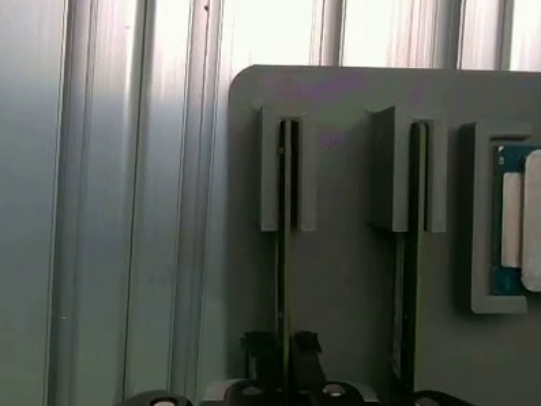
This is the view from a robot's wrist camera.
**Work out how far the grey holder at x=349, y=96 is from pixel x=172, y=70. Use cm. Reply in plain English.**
The segment joining the grey holder at x=349, y=96 and pixel x=172, y=70 has a length of 5.8 centimeters.

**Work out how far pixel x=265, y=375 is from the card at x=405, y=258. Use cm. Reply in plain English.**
The segment joining pixel x=265, y=375 and the card at x=405, y=258 has a length of 5.9 centimeters.

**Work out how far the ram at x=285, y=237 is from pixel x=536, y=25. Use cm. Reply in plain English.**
The segment joining the ram at x=285, y=237 and pixel x=536, y=25 has a length of 11.5 centimeters.

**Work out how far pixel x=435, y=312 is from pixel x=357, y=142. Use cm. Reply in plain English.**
The segment joining pixel x=435, y=312 and pixel x=357, y=142 has a length of 6.0 centimeters.

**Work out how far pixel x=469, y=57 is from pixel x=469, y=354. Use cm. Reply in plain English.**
The segment joining pixel x=469, y=57 and pixel x=469, y=354 has a length of 9.7 centimeters.

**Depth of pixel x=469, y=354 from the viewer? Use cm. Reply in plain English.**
The z-distance from the camera to pixel x=469, y=354 is 17.6 centimeters.

